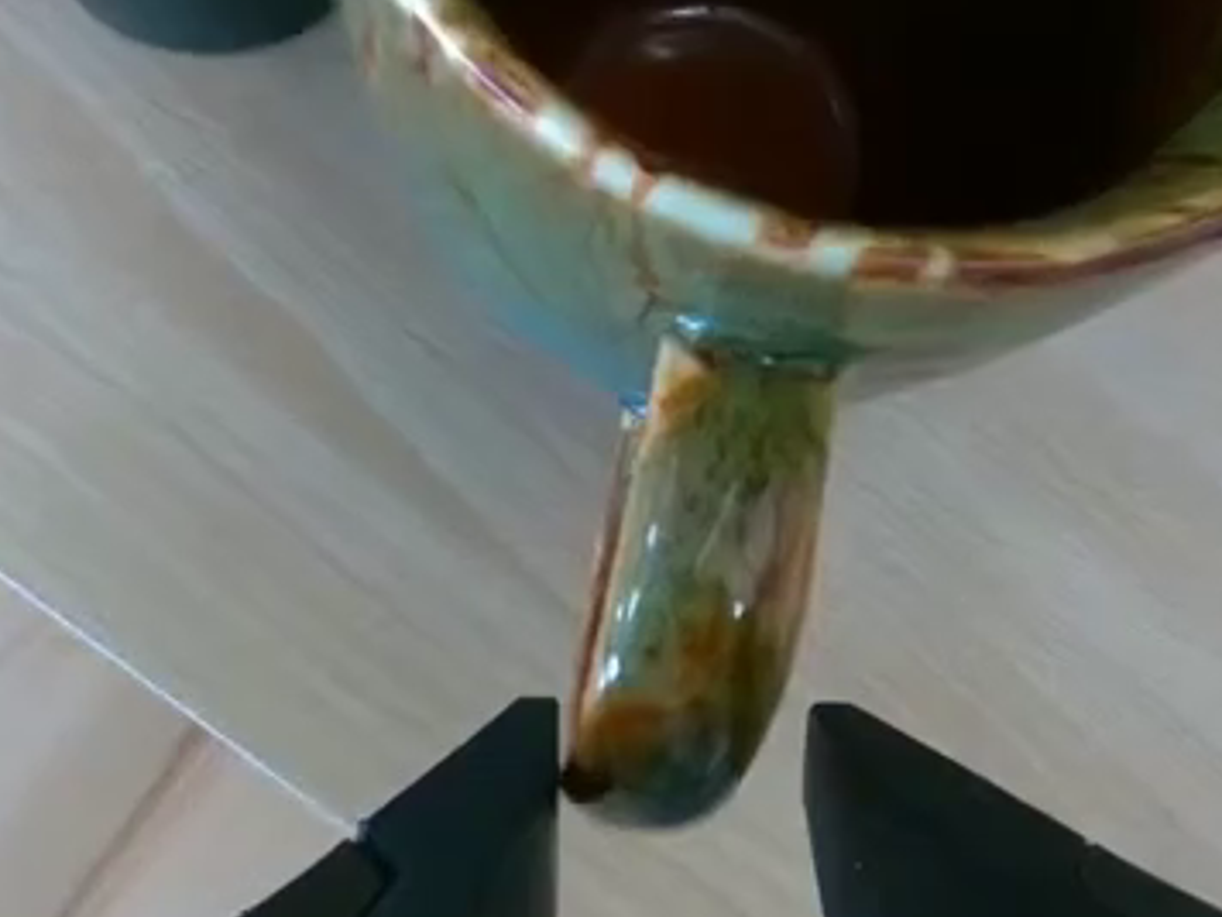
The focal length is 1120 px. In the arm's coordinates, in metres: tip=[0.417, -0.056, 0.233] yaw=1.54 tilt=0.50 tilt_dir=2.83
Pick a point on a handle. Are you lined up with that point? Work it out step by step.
Handle: pixel (688, 668)
Going straight down, the gripper lands at: (561, 725)
Error right in the image ≈ -0.004 m
Error up in the image ≈ 0.007 m
Image right, in the arm's axes = (cos(yaw), sin(yaw)) = (cos(1.54), sin(1.54)) = (0.031, 1.000)
Image up, in the arm's axes = (-sin(yaw), cos(yaw)) = (-1.000, 0.031)
Move = error right × image right + error up × image up = -0.004 × (0.031, 1.000) + 0.007 × (-1.000, 0.031) = (-0.007, -0.004) m
Goal = tip + move = (0.417, -0.056) + (-0.007, -0.004) = (0.410, -0.060) m
Distance to move = √((-0.007)² + (-0.004)²) = 0.008 m
Lined up (within 0.02 m)? 0.008 < 0.02, so yes
